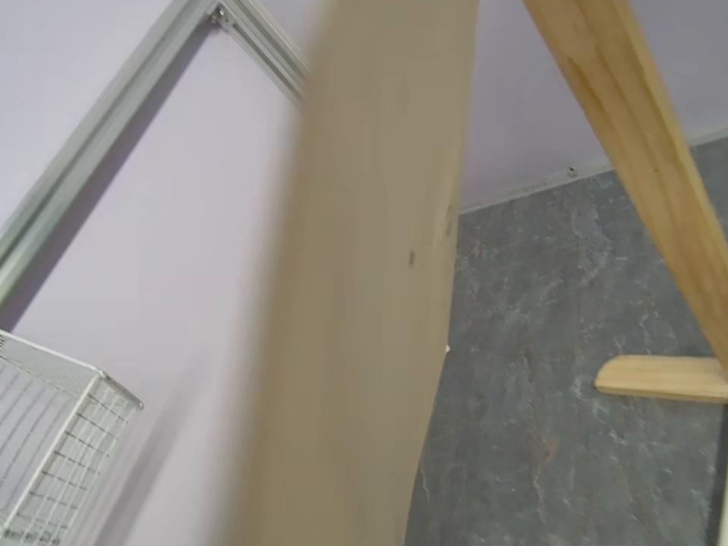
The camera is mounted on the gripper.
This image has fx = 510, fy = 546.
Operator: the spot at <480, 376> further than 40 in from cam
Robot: No.
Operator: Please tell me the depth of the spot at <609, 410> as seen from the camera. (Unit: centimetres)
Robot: Roughly 40.7 cm.
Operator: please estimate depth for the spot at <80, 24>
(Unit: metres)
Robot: The camera is 0.556 m from the spot at <80, 24>.
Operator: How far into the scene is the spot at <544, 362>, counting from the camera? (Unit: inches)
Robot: The spot at <544, 362> sits about 18.9 in away.
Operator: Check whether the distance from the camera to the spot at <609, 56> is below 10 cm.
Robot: No.
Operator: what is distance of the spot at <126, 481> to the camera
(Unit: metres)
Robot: Its depth is about 0.523 m.
